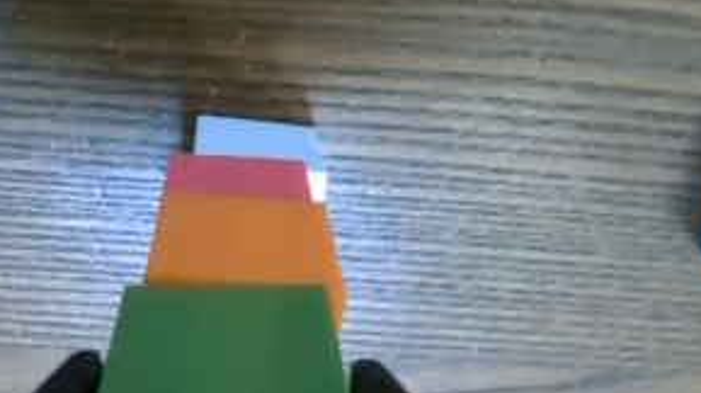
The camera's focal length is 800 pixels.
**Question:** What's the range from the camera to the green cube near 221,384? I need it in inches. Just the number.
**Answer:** 3

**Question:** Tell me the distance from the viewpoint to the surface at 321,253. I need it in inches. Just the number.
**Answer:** 4

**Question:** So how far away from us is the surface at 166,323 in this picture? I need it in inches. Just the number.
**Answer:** 4

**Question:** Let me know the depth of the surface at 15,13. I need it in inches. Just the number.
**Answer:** 6

